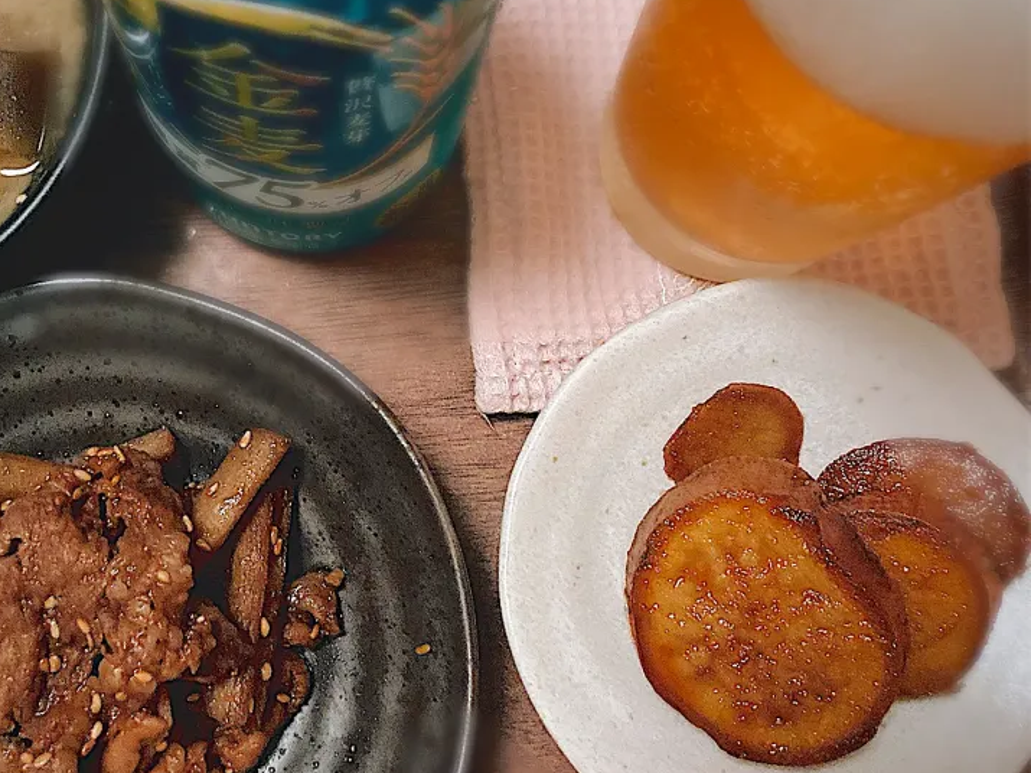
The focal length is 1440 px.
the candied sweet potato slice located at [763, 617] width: 47 mm.
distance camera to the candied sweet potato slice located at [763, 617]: 266 mm.
